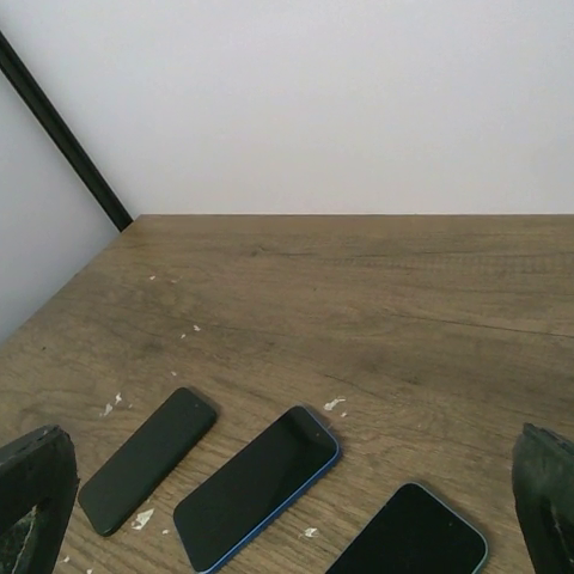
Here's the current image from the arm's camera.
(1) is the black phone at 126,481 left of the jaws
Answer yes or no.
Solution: yes
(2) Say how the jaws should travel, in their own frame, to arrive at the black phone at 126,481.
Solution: left 0.159 m, down 0.285 m, forward 0.249 m
